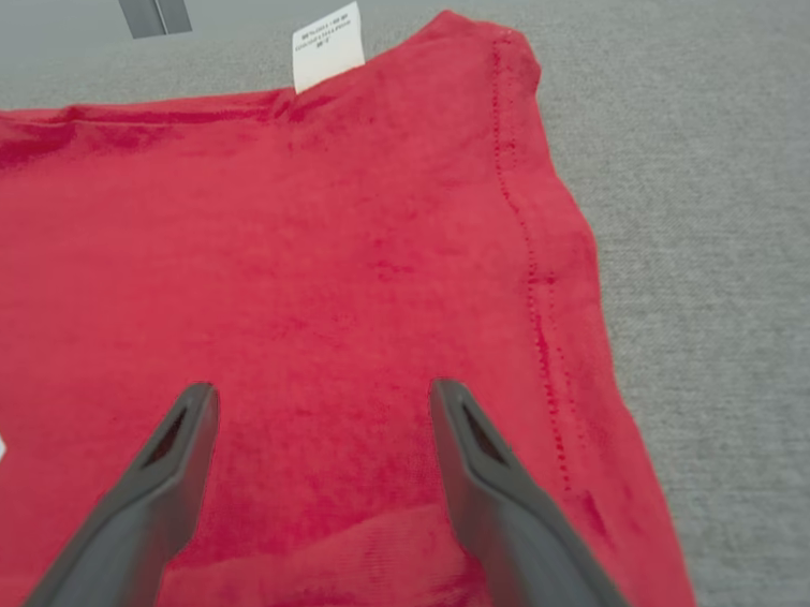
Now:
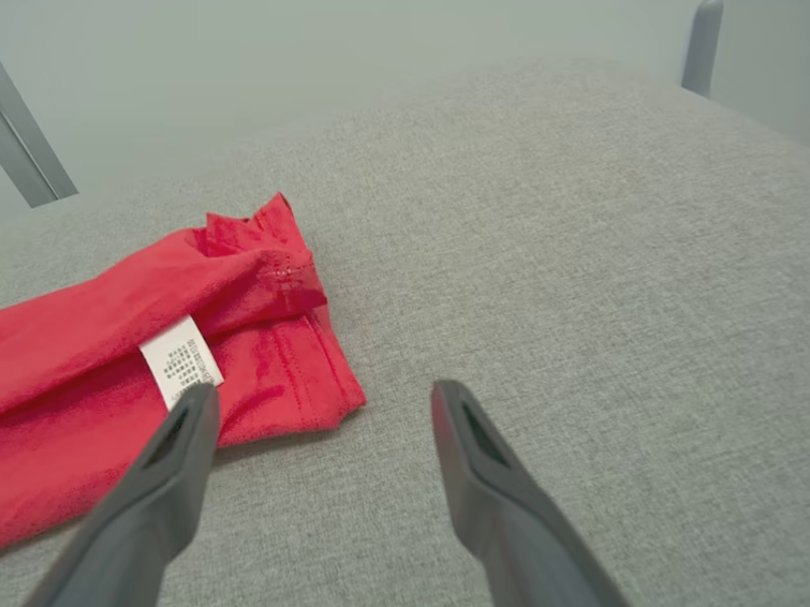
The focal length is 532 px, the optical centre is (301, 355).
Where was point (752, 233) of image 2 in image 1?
out of view
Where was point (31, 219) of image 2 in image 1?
[141, 45]
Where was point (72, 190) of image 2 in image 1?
[186, 27]
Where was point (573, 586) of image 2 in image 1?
on the gripper
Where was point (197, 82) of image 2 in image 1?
out of view
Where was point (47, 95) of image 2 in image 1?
out of view
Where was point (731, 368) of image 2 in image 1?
out of view
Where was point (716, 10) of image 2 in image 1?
out of view
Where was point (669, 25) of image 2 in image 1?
out of view
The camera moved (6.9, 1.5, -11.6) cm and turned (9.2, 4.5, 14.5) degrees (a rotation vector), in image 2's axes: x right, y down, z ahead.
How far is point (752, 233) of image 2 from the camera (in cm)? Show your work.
Match in image 1: out of view, so can't triangulate
Depth by eye ≈ 22.6 cm
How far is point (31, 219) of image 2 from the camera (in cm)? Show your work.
Match in image 1: (141, 45)
Lens distortion: small
With the camera's turn undone = (141, 45) rotated by (-9.2, -4.5, -14.5) degrees = (47, 194)
Parallax in y = 194 - 219 = -25 px
Pixels from centre = 194 - 355 = -161 px
Depth = (focal length · move down - pixels from centre · move ahead) / parallax = (532 · 1.5 - (-161) · (-11.6)) / (-25) = (798 - 1867.6) / (-25) = -1069.6 / (-25) = 42.8 cm
